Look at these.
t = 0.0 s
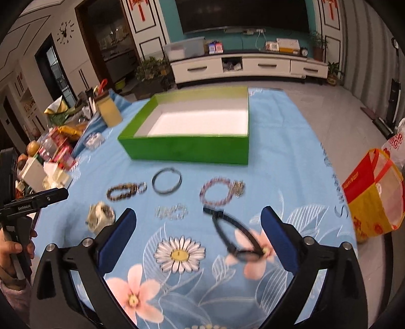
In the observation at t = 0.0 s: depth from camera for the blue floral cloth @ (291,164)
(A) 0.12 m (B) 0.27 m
B

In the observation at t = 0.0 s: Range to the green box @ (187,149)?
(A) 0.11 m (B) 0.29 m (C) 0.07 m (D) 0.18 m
B

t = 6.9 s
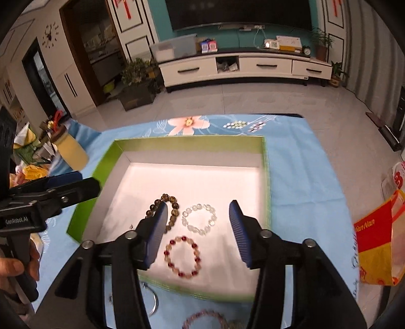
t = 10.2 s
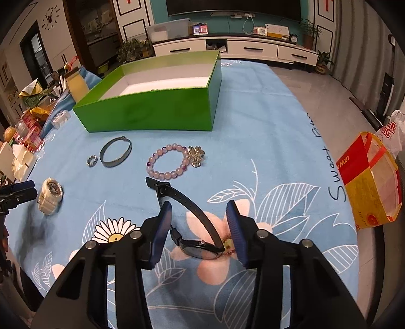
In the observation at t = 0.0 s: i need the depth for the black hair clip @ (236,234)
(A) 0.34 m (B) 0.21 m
B

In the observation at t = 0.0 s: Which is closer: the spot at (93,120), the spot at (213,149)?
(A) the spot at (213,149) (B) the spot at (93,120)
A

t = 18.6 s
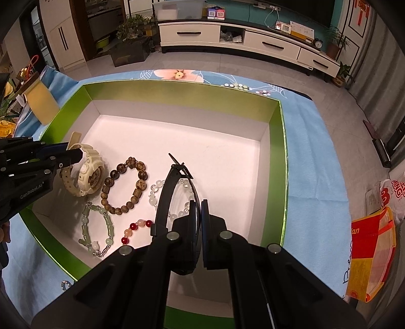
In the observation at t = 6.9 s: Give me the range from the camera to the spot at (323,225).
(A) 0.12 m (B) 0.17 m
B

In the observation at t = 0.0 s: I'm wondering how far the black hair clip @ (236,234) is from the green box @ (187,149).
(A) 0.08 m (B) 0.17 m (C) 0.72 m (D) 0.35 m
B

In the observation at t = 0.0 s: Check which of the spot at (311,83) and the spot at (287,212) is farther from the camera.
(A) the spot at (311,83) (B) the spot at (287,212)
A

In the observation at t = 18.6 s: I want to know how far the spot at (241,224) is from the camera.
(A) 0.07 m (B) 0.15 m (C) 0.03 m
B

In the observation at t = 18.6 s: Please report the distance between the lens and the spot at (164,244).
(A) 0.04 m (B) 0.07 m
B

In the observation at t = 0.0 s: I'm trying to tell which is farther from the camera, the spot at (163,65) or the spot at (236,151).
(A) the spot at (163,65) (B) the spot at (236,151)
A

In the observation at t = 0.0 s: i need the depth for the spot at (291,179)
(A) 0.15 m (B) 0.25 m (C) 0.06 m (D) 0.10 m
B

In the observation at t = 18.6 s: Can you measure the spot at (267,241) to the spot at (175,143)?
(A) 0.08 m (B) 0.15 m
B

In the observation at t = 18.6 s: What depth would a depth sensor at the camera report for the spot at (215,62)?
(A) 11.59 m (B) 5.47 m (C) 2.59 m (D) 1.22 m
D

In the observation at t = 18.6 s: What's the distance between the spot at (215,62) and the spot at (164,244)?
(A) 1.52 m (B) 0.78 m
A

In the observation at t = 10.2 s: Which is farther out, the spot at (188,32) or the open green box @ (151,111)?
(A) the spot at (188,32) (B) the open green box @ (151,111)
A

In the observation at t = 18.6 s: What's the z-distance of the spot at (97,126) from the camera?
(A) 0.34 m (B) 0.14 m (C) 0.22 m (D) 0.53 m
C

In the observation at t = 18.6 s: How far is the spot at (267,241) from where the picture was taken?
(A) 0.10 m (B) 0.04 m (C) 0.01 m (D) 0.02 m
A

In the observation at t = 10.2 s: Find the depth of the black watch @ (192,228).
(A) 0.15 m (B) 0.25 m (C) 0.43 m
A

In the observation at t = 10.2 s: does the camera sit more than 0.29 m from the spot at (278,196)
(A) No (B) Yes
A

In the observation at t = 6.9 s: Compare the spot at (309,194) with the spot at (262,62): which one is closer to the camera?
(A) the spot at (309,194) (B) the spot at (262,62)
A

